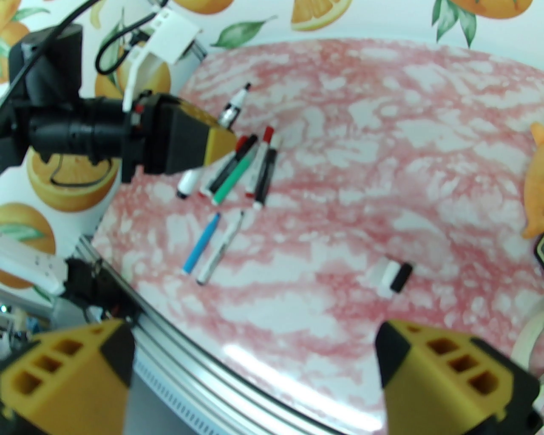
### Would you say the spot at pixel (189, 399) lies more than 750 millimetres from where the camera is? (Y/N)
N

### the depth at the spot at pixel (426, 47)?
42.9 centimetres

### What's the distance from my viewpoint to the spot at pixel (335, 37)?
57.0 centimetres

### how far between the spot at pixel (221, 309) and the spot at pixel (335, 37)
63.1 centimetres

